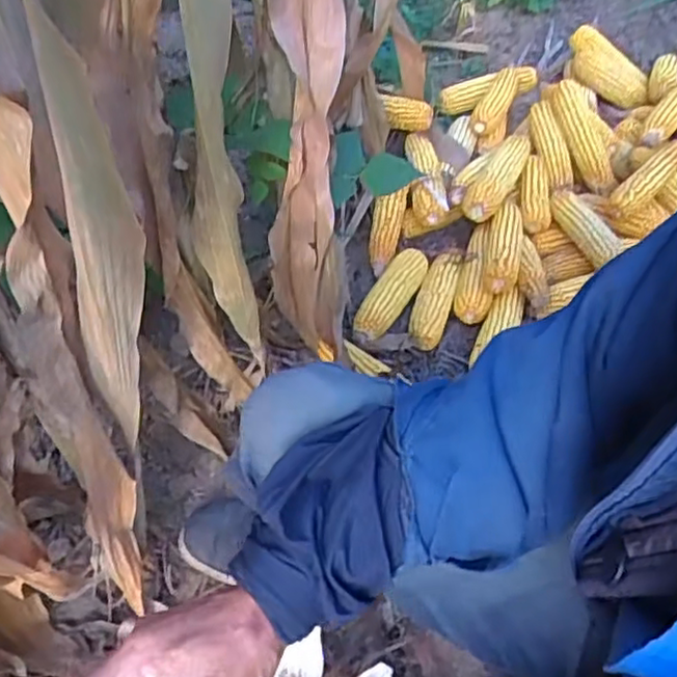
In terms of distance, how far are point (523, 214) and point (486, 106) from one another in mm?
283

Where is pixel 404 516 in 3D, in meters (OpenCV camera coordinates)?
(0.039, 0.105, 0.421)

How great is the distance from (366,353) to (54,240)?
1.960ft

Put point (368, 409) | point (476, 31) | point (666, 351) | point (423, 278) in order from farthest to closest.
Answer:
point (476, 31) > point (423, 278) > point (368, 409) > point (666, 351)

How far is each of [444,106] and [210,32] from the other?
0.961m

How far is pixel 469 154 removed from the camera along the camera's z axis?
1.371 meters

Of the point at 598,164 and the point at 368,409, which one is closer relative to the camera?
the point at 368,409

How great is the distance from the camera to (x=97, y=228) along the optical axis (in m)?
0.530

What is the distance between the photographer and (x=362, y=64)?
1.112 metres

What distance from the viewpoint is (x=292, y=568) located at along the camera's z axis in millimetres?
414

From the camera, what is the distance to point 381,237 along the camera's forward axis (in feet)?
4.060

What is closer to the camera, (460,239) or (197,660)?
(197,660)

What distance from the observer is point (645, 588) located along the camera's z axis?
0.929 feet

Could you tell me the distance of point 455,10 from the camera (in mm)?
1668

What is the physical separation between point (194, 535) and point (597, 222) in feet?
2.589

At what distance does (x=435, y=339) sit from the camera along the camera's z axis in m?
1.125

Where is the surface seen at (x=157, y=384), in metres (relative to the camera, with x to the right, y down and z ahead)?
(-0.210, 0.053, 0.823)

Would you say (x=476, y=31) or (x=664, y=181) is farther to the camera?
(x=476, y=31)

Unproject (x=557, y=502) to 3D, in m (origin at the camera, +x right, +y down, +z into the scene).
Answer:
(0.127, 0.095, 0.412)

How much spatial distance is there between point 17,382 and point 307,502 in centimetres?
32.8

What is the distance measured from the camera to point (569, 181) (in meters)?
1.270

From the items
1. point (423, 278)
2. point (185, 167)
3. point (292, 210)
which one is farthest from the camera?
point (423, 278)

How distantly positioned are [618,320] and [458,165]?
1021 mm
